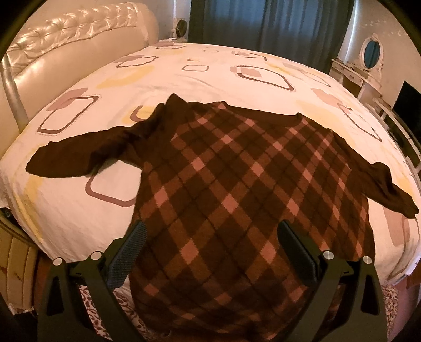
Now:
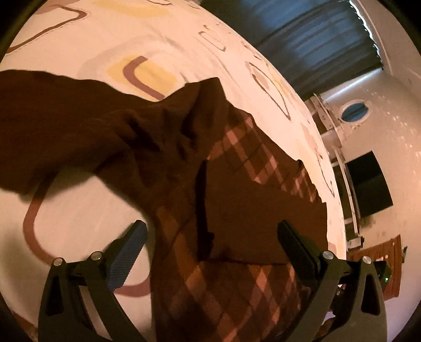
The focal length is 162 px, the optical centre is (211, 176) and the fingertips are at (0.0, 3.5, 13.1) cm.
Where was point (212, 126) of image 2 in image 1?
[173, 118]
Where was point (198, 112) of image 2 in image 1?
[165, 115]
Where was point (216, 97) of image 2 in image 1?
[175, 103]
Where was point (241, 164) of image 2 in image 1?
[209, 131]
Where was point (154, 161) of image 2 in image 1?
[140, 144]
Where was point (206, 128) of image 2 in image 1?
[169, 120]
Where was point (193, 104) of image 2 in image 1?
[158, 112]
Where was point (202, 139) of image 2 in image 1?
[167, 126]
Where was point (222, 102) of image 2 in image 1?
[181, 104]
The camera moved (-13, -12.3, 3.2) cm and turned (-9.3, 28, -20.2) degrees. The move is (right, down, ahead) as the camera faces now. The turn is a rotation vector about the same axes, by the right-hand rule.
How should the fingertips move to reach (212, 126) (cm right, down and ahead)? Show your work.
In image 1: (173, 118)
Lens distortion: small
Corrected for the turn = (173, 118) rotated by (9.3, -28, 20.2) degrees = (102, 36)
Shift in x = 102 - 212 = -110 px
Pixels from centre = 102 - 211 = -109 px
Depth = (focal length · move right - pixels from centre · move ahead) / shift = (162 · (-13) - (-109) · 3.2) / (-110) = (-2106 - (-348.8)) / (-110) = -1757.2 / (-110) = 16.0 cm
Right of the camera ≈ 0.0 cm
Down from the camera ≈ -5.1 cm
Offset = (right, down, depth) - fingertips = (0.0, -5.1, 16.0) - (0.0, 3.5, 13.1) = (0.0, -8.6, 2.9) cm
Is that point where the fingertips would close? no
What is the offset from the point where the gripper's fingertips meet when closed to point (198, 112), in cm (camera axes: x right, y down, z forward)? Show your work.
In image 1: (165, 115)
Lens distortion: small
Corrected for the turn = (165, 115) rotated by (9.3, -28, 20.2) degrees = (91, 23)
Shift in x = 91 - 198 = -107 px
Pixels from centre = 91 - 211 = -120 px
Depth = (focal length · move right - pixels from centre · move ahead) / shift = (162 · (-13) - (-120) · 3.2) / (-107) = (-2106 - (-384)) / (-107) = -1722 / (-107) = 16.1 cm
Right of the camera ≈ -1.4 cm
Down from the camera ≈ -6.9 cm
Offset = (right, down, depth) - fingertips = (-1.4, -6.9, 16.1) - (0.0, 3.5, 13.1) = (-1.4, -10.4, 3.0) cm
Is that point where the fingertips would close? no
